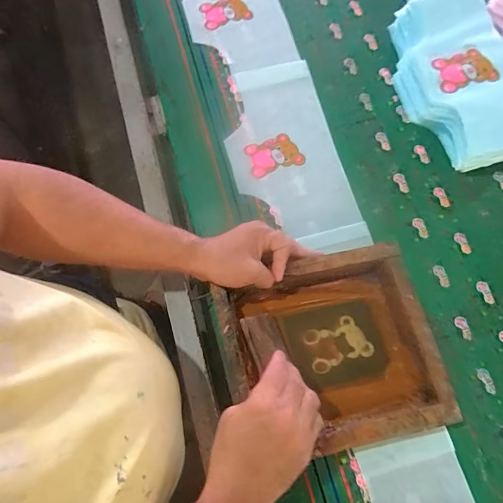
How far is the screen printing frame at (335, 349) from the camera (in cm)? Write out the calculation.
Edges: (229, 381), (431, 331)
Physical span ≈ 27.5 cm
Apparent span = √((431 - 229)² + (381 - 331)²) = 208 px
Focal length ≈ 390 px
Depth = focal length × physical span / apparent span = 390 × 27.5 / 208 = 51.6 cm
